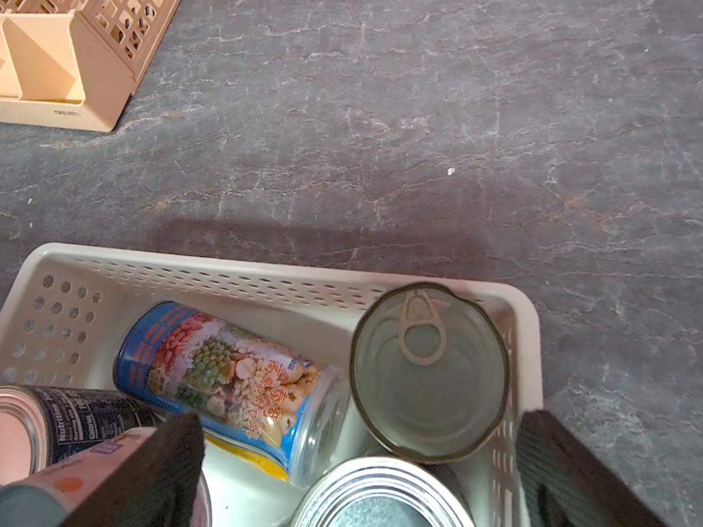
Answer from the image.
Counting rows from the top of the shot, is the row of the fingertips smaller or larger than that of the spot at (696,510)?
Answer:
smaller
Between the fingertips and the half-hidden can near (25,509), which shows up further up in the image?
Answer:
the fingertips
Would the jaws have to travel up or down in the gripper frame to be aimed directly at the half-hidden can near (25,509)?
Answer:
down
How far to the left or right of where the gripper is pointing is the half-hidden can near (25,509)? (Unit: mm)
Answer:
left 121
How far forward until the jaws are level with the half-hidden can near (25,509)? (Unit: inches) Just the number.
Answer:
0.8
